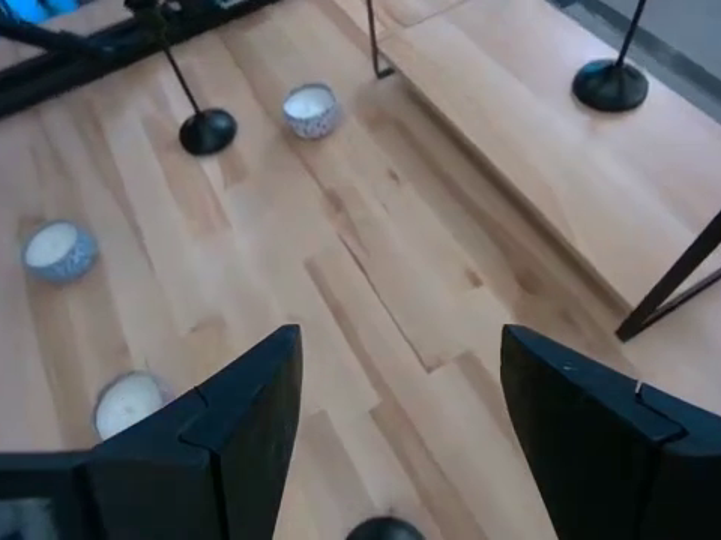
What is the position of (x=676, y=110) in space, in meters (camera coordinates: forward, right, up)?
(0.456, 0.301, 0.152)

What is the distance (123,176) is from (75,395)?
0.832 feet

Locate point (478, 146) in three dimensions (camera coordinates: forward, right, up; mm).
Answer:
(463, 112, 118)

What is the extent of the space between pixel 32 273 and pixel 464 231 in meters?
0.45

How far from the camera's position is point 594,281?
43.2 cm

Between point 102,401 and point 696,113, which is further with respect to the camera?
point 696,113

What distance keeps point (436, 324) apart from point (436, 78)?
0.27 meters

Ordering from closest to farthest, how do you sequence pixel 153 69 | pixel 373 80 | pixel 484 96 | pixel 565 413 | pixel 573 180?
1. pixel 565 413
2. pixel 573 180
3. pixel 484 96
4. pixel 373 80
5. pixel 153 69

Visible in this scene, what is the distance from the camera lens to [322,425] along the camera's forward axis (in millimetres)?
397

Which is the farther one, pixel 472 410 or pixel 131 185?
pixel 131 185

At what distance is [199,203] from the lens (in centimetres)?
52.9

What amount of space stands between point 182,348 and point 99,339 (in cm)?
8.5

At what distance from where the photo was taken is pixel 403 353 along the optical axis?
0.42m

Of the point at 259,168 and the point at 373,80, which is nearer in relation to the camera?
the point at 259,168

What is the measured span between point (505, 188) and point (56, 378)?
18.25 inches

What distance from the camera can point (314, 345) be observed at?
43.1 centimetres

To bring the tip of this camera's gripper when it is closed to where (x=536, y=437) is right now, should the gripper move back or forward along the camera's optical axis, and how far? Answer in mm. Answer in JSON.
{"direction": "back", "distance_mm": 20}

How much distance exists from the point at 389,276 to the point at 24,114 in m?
0.54

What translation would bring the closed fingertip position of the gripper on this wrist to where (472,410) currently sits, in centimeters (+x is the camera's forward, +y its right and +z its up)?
(28.0, 7.8, -9.4)

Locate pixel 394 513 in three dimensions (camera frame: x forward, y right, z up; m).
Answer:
(0.359, 0.025, -0.180)

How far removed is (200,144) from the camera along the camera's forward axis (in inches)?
22.06

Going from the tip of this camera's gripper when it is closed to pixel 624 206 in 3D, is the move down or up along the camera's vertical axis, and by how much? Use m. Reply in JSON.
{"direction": "up", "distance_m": 0.073}

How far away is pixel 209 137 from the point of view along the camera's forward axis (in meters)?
0.56

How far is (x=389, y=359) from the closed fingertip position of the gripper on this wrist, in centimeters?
31.5

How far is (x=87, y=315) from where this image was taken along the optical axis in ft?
1.55

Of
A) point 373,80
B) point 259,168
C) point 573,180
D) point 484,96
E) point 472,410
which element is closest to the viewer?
point 472,410

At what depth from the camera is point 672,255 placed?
0.39 meters
